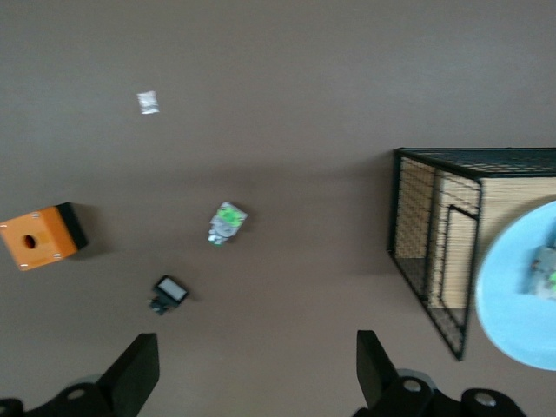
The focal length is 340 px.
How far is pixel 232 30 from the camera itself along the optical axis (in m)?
0.448

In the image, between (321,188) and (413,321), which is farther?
(413,321)

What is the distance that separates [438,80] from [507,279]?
267 millimetres

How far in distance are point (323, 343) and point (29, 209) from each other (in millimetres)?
528

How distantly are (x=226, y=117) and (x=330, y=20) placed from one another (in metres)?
0.188

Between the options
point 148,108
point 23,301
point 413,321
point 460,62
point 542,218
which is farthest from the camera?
point 23,301

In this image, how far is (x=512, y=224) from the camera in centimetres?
30.6

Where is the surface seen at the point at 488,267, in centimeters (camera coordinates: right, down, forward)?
(19.9, 5.3, 32.0)

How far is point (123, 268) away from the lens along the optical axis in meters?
0.555

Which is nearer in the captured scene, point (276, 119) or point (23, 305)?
point (276, 119)

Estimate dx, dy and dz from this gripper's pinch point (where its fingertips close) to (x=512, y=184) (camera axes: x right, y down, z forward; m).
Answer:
(0.224, -0.088, 0.144)

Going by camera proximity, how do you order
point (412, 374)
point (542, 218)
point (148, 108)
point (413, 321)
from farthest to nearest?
point (413, 321) → point (148, 108) → point (542, 218) → point (412, 374)

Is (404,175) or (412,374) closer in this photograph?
(412,374)

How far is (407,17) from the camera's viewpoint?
426 millimetres

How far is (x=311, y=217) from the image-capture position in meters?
0.505

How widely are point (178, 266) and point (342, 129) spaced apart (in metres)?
0.333

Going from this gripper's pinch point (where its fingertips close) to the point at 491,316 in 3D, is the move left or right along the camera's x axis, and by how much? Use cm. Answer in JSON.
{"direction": "right", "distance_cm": 22.1}

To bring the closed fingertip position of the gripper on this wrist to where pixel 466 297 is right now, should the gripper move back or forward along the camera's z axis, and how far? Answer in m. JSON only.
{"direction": "forward", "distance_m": 0.144}

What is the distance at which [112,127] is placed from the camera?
495 millimetres

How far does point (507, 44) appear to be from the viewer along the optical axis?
1.392 feet

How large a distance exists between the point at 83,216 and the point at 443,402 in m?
0.570

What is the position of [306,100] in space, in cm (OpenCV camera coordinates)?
(3.5, -15.4, 46.2)

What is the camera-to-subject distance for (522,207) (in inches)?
12.30

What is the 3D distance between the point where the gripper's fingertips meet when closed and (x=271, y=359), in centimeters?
45.4

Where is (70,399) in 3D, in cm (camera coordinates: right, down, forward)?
(-6.3, 5.6, 10.0)

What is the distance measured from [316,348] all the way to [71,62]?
57.6cm

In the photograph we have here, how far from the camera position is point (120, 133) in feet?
1.628
